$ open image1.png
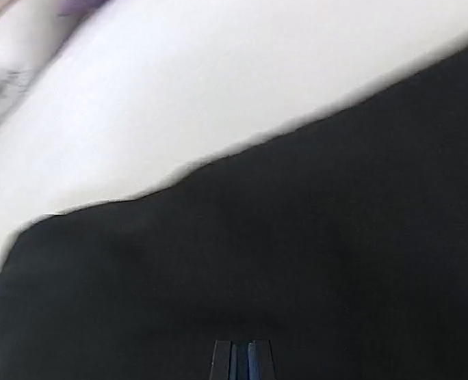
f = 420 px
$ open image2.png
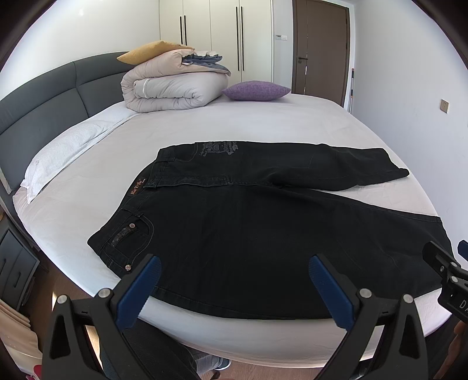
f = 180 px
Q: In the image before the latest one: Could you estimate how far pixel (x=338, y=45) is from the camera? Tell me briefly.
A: The camera is 31.8 cm from pixel (x=338, y=45).
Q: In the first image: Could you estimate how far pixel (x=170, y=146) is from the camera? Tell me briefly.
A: 39.2 cm.
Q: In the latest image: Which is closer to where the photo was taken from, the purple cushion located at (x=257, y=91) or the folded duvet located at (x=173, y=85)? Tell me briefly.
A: The nearer one is the folded duvet.
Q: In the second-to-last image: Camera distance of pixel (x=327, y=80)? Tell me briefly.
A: Estimated at 30.3 cm.
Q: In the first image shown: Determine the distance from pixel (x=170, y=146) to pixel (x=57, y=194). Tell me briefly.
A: 22.6 cm
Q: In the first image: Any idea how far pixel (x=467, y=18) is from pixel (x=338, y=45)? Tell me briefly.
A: Looks like 10.6 cm.
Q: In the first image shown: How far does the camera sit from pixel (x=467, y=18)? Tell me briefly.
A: Approximately 25.2 cm.
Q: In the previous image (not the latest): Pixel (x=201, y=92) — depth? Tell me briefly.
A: Around 41.3 cm.
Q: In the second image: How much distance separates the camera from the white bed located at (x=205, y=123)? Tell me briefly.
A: Around 73.8 cm.
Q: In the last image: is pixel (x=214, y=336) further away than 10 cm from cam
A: Yes.
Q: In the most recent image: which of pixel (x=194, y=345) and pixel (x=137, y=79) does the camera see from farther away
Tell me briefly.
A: Pixel (x=137, y=79), it's more distant.
